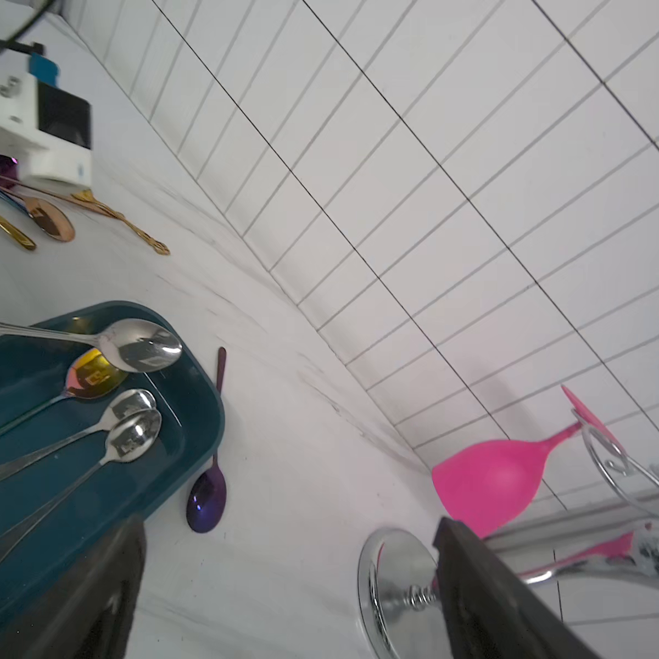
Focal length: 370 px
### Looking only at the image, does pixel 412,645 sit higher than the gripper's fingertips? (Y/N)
N.

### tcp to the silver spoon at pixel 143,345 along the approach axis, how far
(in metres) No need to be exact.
Roughly 0.21 m.

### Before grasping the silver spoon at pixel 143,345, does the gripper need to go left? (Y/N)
Y.

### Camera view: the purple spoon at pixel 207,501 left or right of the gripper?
Left.

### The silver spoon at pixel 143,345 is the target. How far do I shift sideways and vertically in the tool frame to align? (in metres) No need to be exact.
Left by 0.12 m and down by 0.06 m.

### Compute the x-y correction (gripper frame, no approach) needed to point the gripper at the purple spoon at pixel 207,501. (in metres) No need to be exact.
Left by 0.08 m and down by 0.21 m.

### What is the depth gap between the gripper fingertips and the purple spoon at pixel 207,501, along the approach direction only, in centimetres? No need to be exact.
Roughly 19 cm.

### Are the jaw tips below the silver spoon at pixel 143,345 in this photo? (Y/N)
Y.

